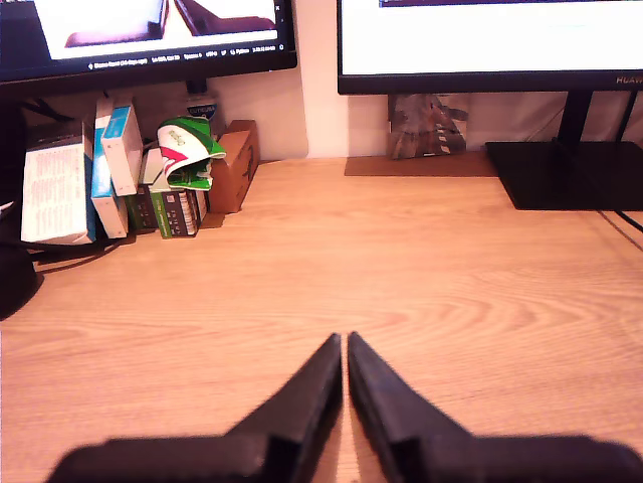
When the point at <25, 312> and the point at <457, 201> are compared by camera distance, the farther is the point at <457, 201>.
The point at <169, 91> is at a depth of 57 cm.
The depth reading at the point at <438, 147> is 60 cm.
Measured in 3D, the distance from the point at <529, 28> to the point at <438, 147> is 20 cm.
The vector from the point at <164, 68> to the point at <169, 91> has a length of 12 cm.
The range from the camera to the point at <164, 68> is 46 cm.
